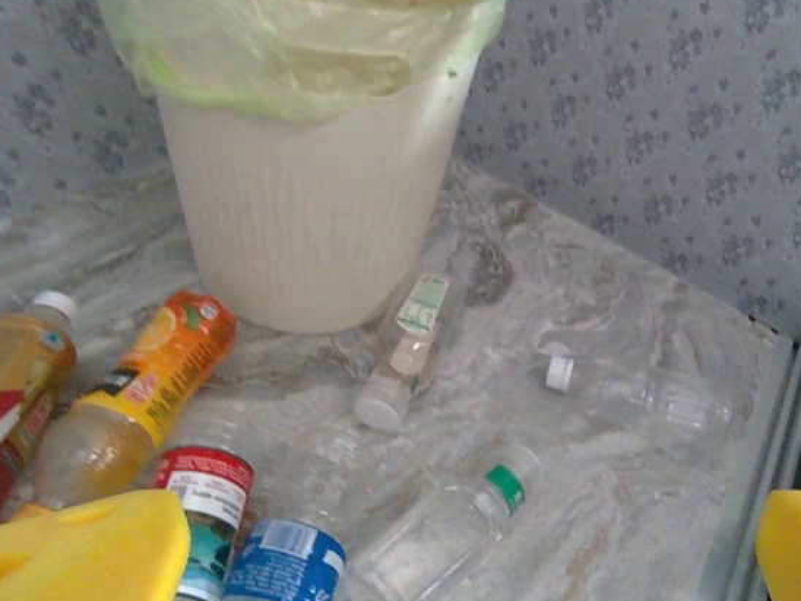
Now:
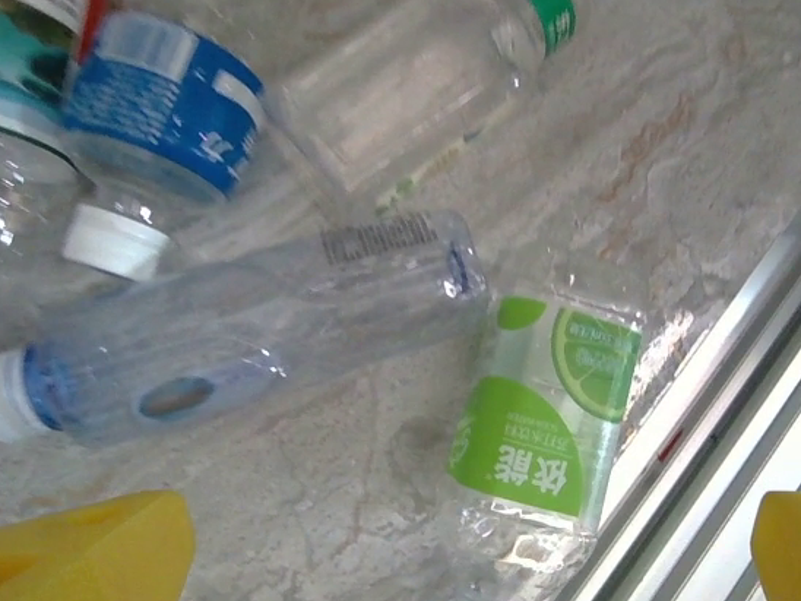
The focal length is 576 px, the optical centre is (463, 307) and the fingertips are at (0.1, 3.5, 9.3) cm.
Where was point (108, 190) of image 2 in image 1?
out of view
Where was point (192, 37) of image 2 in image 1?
[315, 531]
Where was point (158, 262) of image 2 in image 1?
out of view
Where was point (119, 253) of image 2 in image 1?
out of view
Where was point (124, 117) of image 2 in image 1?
[275, 585]
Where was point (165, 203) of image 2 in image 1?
out of view
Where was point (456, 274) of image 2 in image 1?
out of view
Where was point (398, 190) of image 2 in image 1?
out of view
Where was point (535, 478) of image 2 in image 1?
out of view
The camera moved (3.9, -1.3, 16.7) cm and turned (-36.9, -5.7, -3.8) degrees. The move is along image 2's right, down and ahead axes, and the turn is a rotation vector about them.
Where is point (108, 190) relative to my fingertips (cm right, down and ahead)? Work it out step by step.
Match in image 1: out of view, so can't triangulate
Depth by eye ≈ 20.0 cm
Right of the camera ≈ -12.5 cm
Down from the camera ≈ -4.1 cm
From the fingertips = (right, down, depth) − fingertips = (-12.5, -4.1, 20.0) − (0.1, 3.5, 9.3) = (-12.6, -7.6, 10.7) cm
If I closed now, would that point be between the fingertips? no
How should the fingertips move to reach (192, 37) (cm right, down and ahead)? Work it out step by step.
Match in image 1: (315, 531)
Lens distortion: small
Corrected for the turn = (315, 531) rotated by (36.9, 5.7, 3.8) degrees = (378, 137)
Parallax in x = 378 − 192 = 186 px
Pixels from centre = 378 − 463 = -85 px
Depth = (focal length × move right − pixels from centre × move ahead) / parallax = (576 × 3.9 − (-85) × 16.7) / 186 = (2246.4 − (-1419.5)) / 186 = 3665.9 / 186 = 19.7 cm
Right of the camera ≈ -9.4 cm
Down from the camera ≈ -9.4 cm
From the fingertips = (right, down, depth) − fingertips = (-9.4, -9.4, 19.7) − (0.1, 3.5, 9.3) = (-9.5, -12.9, 10.4) cm
If I closed now, would that point be between the fingertips? no
